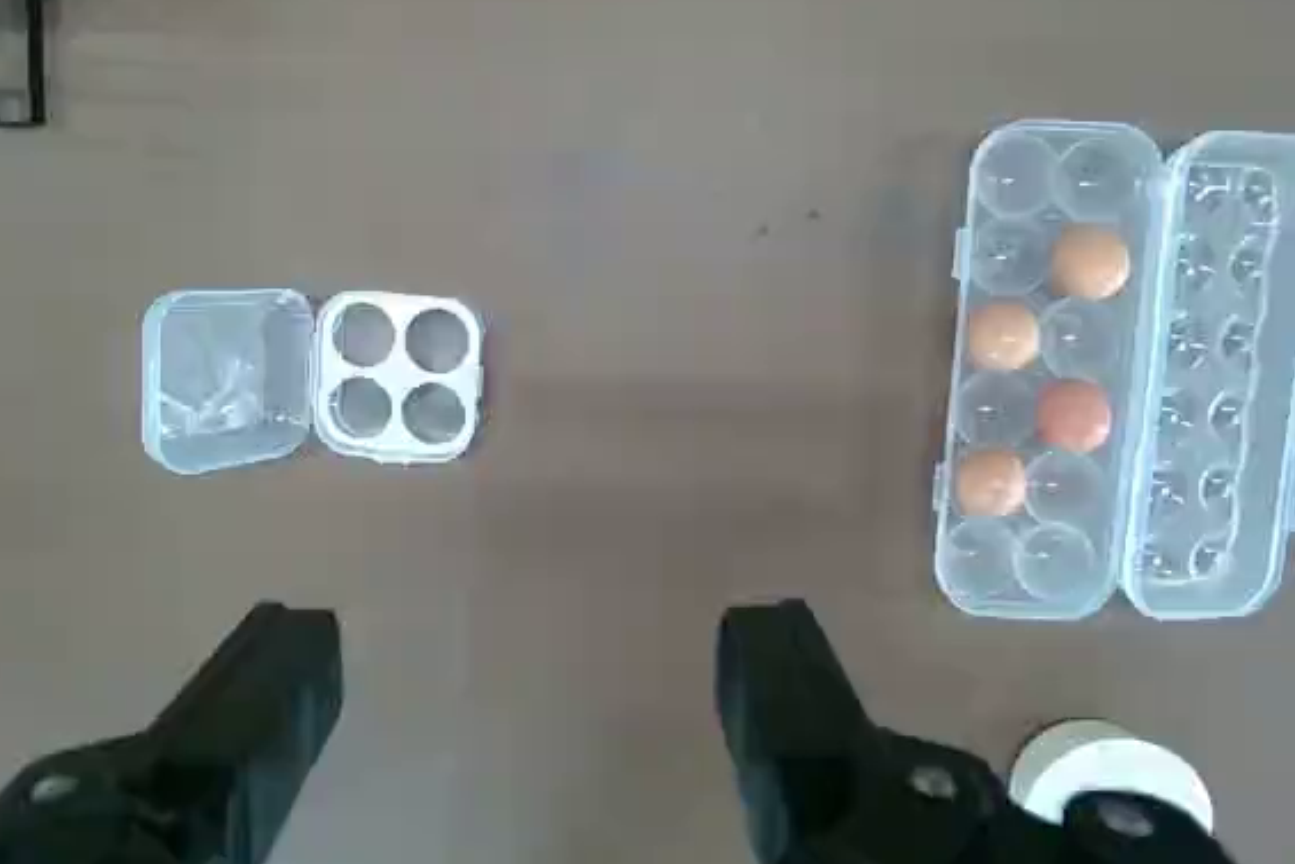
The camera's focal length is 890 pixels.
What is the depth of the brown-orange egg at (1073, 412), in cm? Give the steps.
Real size ≈ 4.2 cm
Endpoints: (1073, 381), (1073, 450)
Apparent size = 450 - 381 = 69 px
Depth = focal length × real size / apparent size = 890 × 4.2 / 69 = 54.2 cm
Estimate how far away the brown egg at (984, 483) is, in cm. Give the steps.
Real size ≈ 3.9 cm
Endpoints: (956, 483), (1025, 483)
Apparent size = 1025 - 956 = 69 px
Depth = focal length × real size / apparent size = 890 × 3.9 / 69 = 50.3 cm
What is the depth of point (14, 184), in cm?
58.0
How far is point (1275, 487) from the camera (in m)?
0.56
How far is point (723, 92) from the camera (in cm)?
55.6
